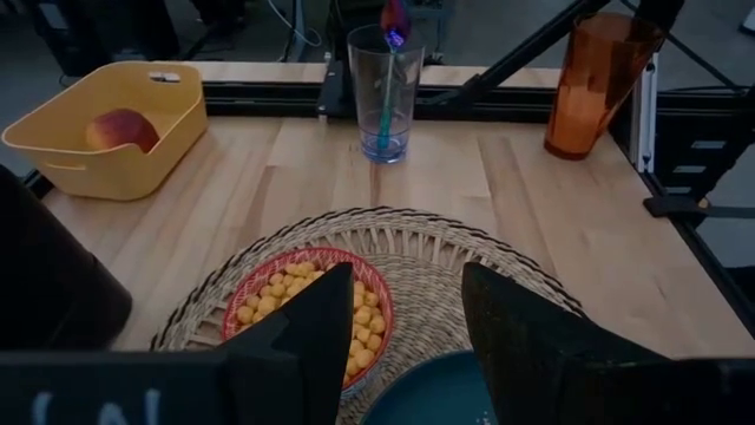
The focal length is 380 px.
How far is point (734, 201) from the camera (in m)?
1.710
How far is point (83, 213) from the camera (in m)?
0.420
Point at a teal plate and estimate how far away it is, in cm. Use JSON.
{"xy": [437, 396], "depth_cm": 26.4}
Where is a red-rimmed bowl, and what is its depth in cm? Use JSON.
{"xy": [321, 255], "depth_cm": 30.8}
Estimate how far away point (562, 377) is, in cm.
6.0
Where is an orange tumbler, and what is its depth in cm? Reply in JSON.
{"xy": [615, 40], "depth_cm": 42.8}
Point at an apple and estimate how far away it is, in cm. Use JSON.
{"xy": [122, 125], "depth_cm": 42.4}
